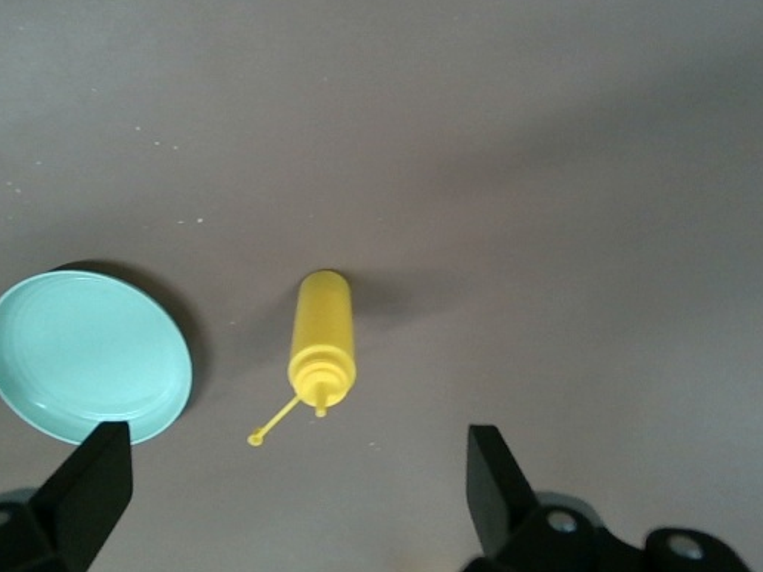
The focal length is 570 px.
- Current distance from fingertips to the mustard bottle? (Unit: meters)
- approx. 0.251 meters
